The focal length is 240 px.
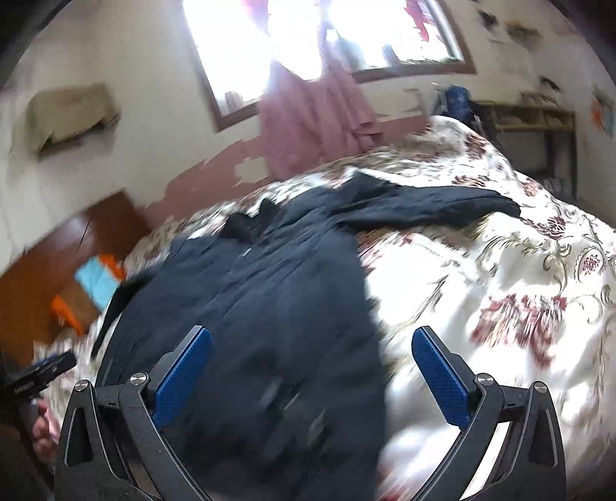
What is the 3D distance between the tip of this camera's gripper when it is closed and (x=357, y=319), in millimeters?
80

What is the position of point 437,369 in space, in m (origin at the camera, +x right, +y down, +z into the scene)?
(0.051, 0.045, 0.079)

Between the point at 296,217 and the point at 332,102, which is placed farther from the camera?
the point at 332,102

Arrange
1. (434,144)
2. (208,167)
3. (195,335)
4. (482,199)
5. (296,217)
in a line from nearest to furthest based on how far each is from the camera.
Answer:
(195,335) → (482,199) → (296,217) → (434,144) → (208,167)

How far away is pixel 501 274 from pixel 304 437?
1.017 ft

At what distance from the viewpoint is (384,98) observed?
3.519 ft

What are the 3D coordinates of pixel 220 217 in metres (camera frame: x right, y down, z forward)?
(-0.435, -0.205, 1.078)

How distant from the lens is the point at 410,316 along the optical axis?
0.663 feet

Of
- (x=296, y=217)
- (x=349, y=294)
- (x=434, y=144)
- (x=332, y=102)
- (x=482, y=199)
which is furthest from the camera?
(x=332, y=102)

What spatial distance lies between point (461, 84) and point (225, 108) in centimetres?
149.0

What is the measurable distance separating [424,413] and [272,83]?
1.42 metres

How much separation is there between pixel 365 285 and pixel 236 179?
1.31 m

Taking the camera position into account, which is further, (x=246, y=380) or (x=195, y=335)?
(x=246, y=380)

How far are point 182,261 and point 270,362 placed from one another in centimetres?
45.4

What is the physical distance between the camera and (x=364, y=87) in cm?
104.8

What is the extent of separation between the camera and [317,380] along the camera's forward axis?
162 millimetres

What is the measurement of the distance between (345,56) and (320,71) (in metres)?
0.19

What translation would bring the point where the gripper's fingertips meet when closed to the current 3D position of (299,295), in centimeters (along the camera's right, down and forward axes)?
(-1.3, 0.2, 12.5)

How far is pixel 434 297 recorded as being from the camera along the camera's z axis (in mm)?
214

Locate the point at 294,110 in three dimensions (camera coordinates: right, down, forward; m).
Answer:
(-0.086, -0.799, 1.085)

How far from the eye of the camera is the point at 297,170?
1.27m

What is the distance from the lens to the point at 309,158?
4.035ft

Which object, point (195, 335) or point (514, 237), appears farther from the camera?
point (514, 237)

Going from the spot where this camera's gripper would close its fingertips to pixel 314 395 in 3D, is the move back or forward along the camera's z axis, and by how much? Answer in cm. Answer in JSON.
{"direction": "forward", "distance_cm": 2.3}

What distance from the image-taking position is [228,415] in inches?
5.67

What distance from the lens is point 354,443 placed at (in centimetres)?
11.1

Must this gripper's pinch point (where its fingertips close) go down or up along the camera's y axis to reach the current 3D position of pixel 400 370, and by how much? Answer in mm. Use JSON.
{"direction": "down", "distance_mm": 49}
